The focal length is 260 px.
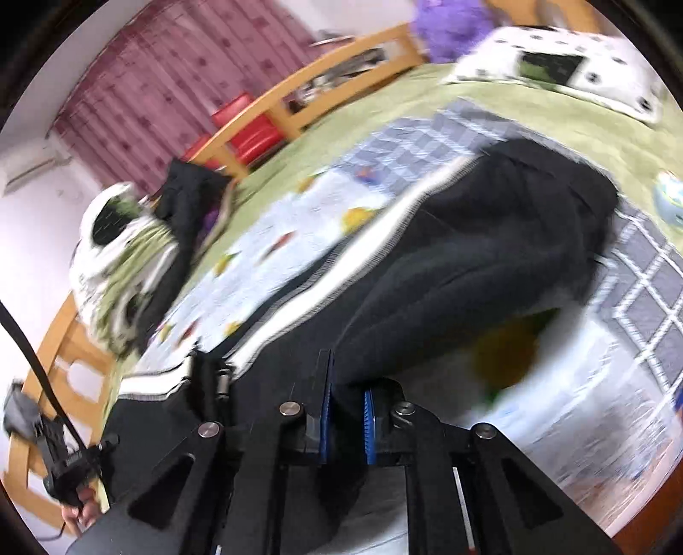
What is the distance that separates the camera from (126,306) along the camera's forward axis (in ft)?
2.031

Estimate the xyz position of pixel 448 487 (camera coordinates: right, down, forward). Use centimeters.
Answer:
(2.3, 4.4, 4.4)

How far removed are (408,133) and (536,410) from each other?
498mm

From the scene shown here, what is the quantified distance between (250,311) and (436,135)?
15.59 inches

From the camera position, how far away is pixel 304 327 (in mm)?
242

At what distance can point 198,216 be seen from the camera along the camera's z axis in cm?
69.5

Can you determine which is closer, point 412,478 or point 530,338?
point 412,478

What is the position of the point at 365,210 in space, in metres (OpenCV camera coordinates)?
(0.025, -0.111, 0.354)

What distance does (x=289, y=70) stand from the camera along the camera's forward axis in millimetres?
1645

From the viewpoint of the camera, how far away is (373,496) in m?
0.117

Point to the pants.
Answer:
[490,238]

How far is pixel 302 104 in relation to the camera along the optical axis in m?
1.462

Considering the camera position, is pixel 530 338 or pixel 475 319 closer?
pixel 475 319

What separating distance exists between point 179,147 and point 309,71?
1.664 m

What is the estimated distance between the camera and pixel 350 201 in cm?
39.1

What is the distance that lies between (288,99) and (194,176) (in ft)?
4.074

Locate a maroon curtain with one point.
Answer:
(170, 72)

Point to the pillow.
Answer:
(555, 64)

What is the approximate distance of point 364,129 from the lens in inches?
24.51

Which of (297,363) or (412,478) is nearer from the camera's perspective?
(412,478)
